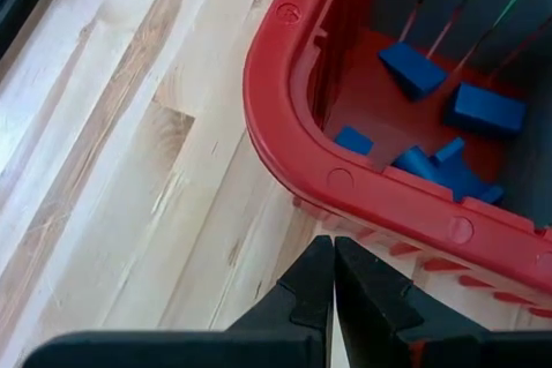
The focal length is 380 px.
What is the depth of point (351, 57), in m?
0.345
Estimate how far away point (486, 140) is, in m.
0.345
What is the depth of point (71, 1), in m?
0.372
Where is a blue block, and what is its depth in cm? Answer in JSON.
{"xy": [417, 74], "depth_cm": 34.0}
